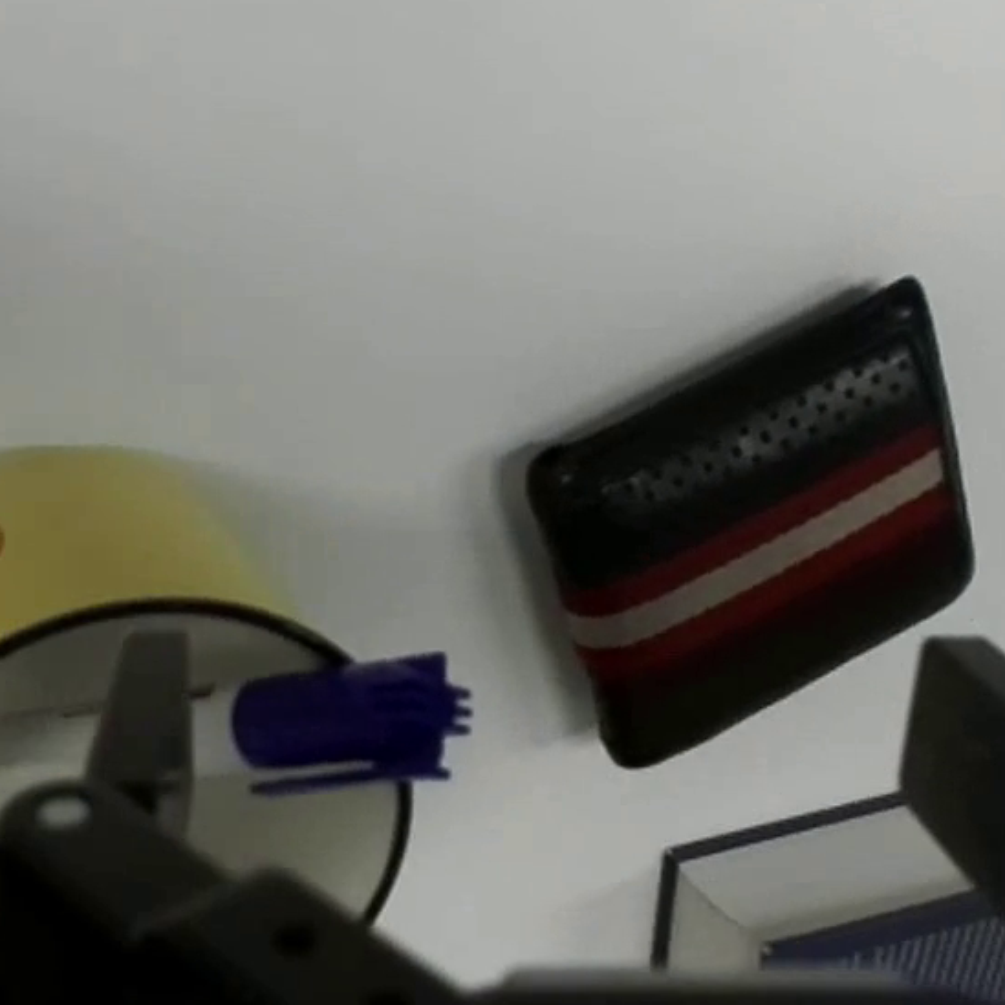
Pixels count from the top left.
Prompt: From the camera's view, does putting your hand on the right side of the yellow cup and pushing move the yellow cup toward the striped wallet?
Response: no

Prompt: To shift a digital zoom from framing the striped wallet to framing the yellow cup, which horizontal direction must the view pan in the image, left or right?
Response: left

